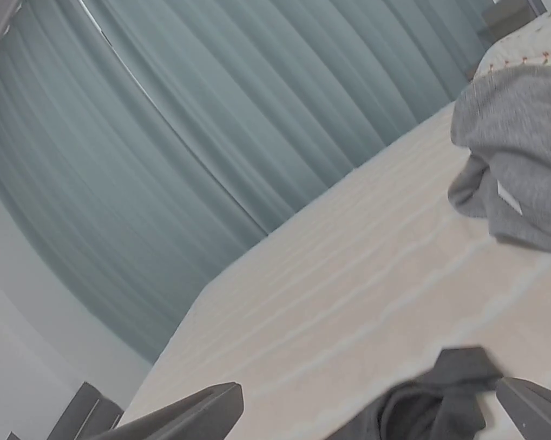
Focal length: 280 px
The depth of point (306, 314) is 372 millimeters.
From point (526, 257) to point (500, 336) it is 76 millimeters.
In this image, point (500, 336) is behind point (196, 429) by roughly 65 millimeters.
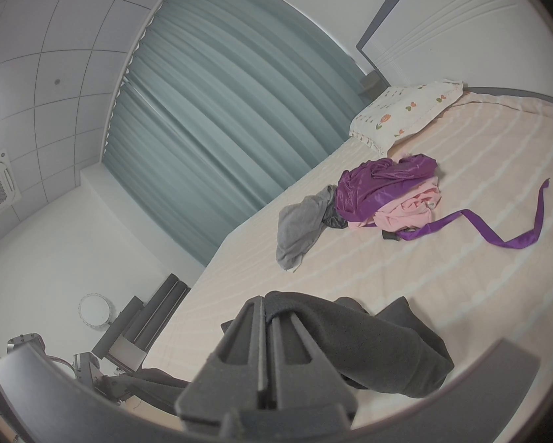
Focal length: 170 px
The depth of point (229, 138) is 1537 millimeters.
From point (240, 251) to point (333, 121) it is 1304 millimeters.
